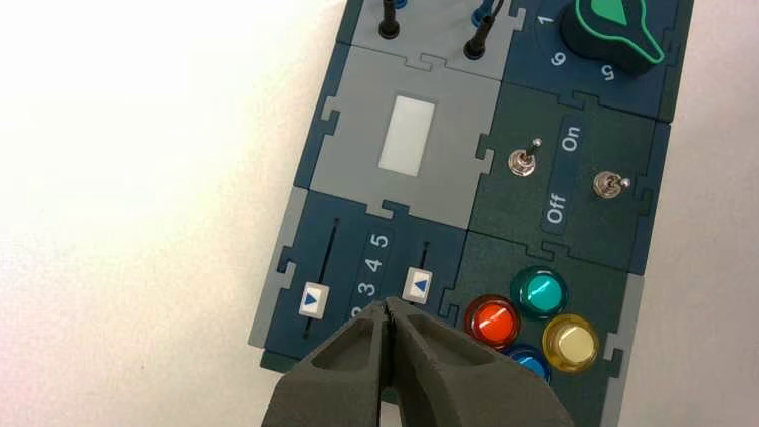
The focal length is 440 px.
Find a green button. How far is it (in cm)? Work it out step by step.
Pixel: (544, 291)
Edges: (531, 280), (558, 308)
Apparent span = sqrt((558 - 531)^2 + (308 - 280)^2) = 39 px
True span ≈ 2.2 cm
Distance from the camera = focal length * true span / apparent span = 440 * 2.2 / 39 = 24.8 cm
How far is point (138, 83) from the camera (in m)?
0.375
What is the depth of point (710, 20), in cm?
37.2
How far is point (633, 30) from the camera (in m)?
0.256
